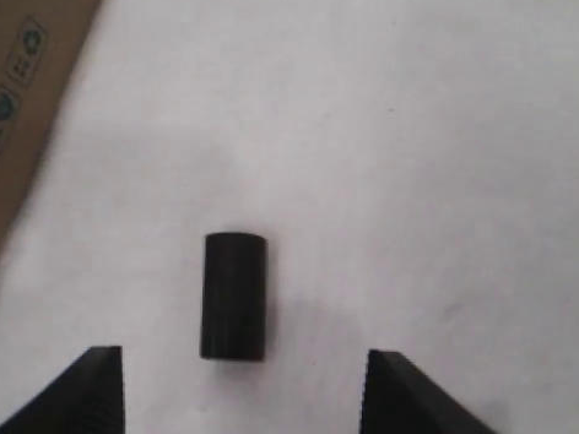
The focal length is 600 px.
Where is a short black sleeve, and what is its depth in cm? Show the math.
Pixel: (236, 298)
Opposite edges: (232, 360), (236, 231)
Span in the image = sqrt((236 - 232)^2 + (360 - 231)^2) = 129 px
Real span: about 3.2 cm
Depth = focal length * real span / span in the image = 600 * 3.2 / 129 = 14.9 cm
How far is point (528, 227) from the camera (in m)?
0.152
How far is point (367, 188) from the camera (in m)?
0.161
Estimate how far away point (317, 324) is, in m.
0.158
